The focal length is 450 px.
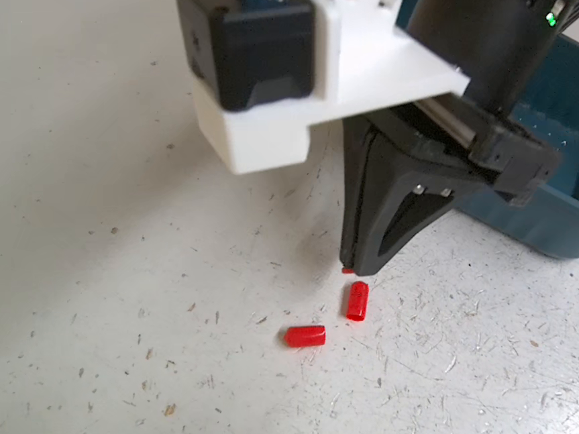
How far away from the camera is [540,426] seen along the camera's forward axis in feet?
0.771

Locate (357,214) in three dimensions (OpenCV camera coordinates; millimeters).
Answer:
(36, -1, 232)

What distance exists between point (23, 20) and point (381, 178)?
0.324 metres

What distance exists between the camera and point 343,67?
0.160m

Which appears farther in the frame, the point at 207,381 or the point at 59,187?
the point at 59,187

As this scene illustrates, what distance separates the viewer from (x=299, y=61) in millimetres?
149

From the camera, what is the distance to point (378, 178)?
0.209 m

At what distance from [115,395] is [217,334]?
57 mm

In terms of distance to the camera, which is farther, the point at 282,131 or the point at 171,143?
the point at 171,143

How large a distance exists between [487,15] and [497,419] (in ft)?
0.663

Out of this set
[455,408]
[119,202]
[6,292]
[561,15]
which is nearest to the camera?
[561,15]

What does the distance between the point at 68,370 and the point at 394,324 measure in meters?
0.178

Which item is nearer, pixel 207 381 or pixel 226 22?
pixel 226 22

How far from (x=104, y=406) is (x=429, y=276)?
0.199 metres

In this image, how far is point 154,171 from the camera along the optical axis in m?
0.334

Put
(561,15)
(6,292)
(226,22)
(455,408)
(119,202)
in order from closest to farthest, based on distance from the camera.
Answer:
(226,22)
(561,15)
(455,408)
(6,292)
(119,202)

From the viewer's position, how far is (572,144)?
36.6cm

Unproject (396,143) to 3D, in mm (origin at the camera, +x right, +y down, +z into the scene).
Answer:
(47, -29, 194)

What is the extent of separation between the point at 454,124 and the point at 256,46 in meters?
0.083

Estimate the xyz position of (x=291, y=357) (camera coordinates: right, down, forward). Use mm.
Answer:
(2, 77, 260)

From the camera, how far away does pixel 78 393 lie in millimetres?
252

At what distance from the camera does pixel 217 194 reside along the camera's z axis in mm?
325

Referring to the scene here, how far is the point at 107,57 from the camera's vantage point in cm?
39.2
